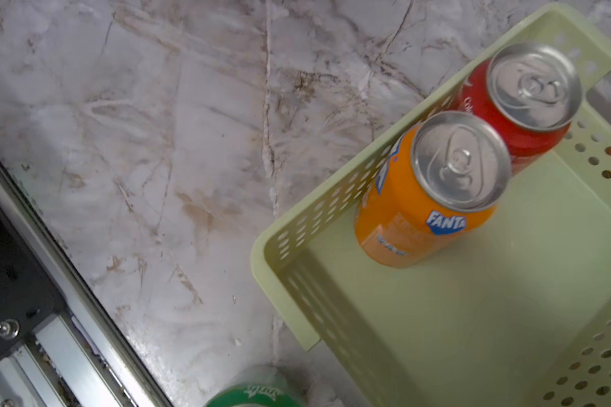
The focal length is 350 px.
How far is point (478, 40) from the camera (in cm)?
34.3
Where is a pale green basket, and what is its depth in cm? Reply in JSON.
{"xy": [546, 330], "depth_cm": 27.8}
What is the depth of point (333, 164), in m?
0.305
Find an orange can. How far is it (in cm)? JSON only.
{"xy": [444, 174], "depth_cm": 17.9}
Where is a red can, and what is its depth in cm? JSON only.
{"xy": [522, 89], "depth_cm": 19.3}
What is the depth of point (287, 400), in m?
0.188
